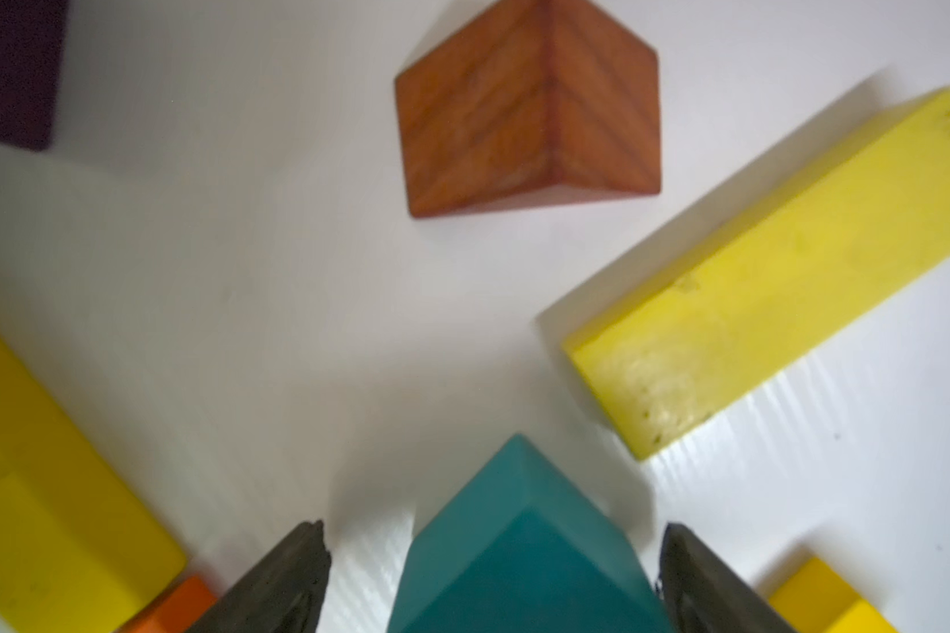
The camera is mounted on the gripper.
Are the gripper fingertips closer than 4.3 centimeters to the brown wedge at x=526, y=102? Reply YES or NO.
NO
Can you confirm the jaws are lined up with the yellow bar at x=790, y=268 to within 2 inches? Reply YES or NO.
NO
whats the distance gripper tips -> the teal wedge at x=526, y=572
Approximately 0.025 meters
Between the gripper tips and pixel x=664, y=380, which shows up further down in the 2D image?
The gripper tips
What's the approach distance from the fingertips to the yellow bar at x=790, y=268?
Approximately 0.013 meters
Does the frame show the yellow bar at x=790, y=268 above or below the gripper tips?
Above
